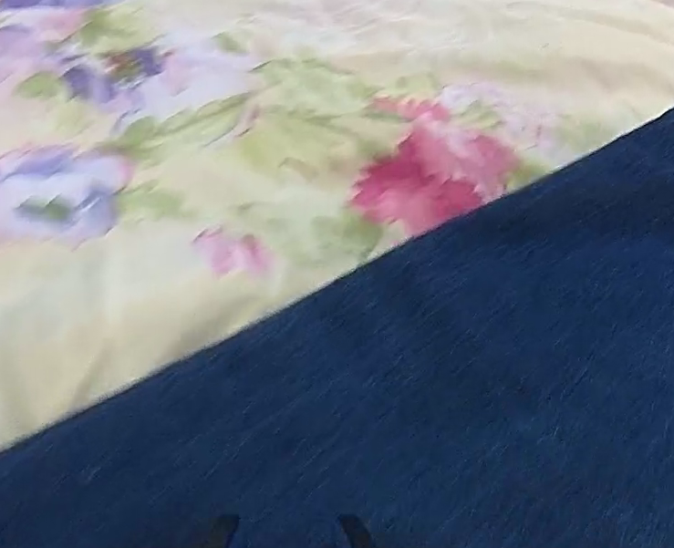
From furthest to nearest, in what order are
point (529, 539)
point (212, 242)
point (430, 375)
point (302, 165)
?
point (302, 165)
point (212, 242)
point (430, 375)
point (529, 539)

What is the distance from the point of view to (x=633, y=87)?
0.390 metres

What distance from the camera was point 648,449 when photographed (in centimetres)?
20.6

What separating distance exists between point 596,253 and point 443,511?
12.8cm

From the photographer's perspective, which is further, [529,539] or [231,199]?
[231,199]

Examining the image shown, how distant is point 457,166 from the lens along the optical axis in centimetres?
30.4

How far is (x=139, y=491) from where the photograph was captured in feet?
0.602

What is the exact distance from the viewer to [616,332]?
0.235m

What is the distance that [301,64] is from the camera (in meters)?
0.343

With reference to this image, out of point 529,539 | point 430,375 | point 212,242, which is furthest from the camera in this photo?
point 212,242

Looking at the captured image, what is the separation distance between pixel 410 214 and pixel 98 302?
13.1 centimetres

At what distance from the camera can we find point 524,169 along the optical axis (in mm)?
314

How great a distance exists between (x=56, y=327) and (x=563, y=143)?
25.7 centimetres

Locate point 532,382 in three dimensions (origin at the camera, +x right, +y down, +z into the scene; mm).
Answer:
(67, 36, 223)

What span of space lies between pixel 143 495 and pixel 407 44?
29.0 centimetres

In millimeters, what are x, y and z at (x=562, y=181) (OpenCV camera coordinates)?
(91, -39, 264)

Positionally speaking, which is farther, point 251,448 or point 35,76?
point 35,76

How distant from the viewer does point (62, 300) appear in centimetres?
22.6

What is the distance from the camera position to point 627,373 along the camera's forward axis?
0.738ft

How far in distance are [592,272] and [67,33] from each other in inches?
11.74

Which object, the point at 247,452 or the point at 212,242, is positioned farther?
the point at 212,242

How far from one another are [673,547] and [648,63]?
347 millimetres

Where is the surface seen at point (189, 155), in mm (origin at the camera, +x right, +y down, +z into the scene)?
(-62, -52, 284)
